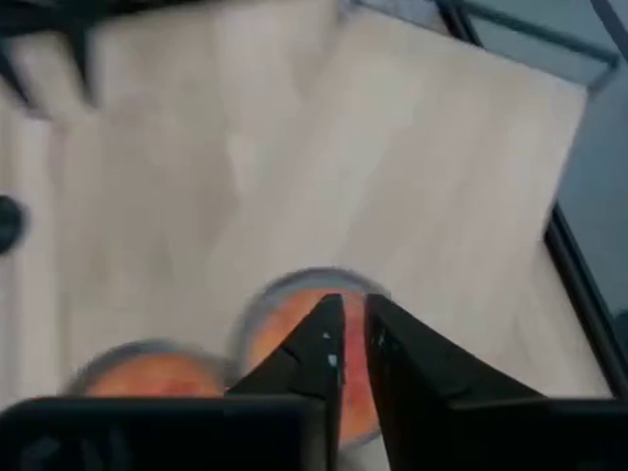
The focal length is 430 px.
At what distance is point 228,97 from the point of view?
1.638ft

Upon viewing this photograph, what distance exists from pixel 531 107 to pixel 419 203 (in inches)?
4.76

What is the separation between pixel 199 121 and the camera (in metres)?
0.488

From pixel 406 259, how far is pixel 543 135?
5.71 inches

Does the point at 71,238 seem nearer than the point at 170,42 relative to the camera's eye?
Yes

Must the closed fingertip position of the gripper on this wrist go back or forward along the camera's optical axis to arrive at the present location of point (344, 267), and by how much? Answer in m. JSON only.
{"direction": "forward", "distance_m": 0.170}

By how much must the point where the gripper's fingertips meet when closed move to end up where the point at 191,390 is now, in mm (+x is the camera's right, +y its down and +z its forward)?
(-62, 47, 70)

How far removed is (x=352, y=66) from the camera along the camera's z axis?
33.6 cm

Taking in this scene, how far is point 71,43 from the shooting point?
0.282 meters

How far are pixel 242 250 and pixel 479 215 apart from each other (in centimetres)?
16.4

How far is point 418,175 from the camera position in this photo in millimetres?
302

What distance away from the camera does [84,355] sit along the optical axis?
15.68 inches

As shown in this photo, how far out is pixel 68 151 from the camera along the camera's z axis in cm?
47.2

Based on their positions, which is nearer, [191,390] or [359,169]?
[191,390]

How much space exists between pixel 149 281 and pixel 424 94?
311 mm

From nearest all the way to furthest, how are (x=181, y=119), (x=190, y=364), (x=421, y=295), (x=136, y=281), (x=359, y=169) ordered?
(x=190, y=364) → (x=421, y=295) → (x=359, y=169) → (x=136, y=281) → (x=181, y=119)

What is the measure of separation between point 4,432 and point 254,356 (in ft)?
0.478

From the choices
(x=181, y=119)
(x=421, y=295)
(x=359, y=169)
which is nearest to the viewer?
(x=421, y=295)

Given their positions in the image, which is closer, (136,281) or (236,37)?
(136,281)

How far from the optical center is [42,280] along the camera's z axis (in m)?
0.422

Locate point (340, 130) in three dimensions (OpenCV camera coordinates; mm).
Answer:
(20, -79, 316)

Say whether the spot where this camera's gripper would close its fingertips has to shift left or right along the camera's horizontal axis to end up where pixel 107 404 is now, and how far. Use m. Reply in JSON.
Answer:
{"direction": "left", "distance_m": 0.026}

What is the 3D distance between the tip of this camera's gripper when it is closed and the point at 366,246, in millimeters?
178

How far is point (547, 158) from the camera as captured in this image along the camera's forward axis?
30.6 centimetres

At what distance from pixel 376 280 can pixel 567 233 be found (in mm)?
261

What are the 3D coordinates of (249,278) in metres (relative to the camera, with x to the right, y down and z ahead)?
(-0.043, 0.028, 0.277)

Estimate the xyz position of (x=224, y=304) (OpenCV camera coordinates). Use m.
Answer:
(-0.058, 0.044, 0.271)
